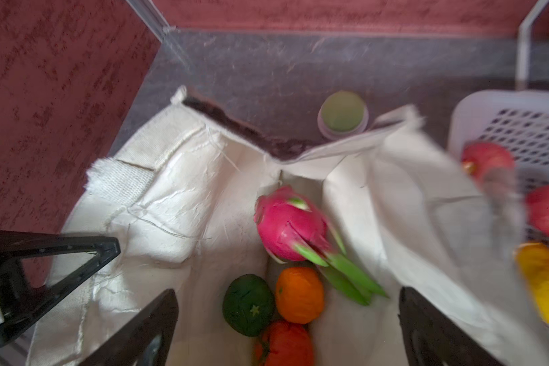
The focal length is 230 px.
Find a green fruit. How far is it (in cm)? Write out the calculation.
Pixel: (249, 299)
Edges: (225, 296), (273, 313)
Size in pixels = √((273 - 225)² + (313 - 296)²) = 51 px
Real size ≈ 6.5 cm
Depth = focal length × real size / size in pixels = 230 × 6.5 / 51 = 29.3 cm
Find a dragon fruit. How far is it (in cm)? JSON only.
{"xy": [292, 222], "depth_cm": 27.9}
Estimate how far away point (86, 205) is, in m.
0.18
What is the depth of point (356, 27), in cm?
46.9
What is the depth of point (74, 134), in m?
0.51
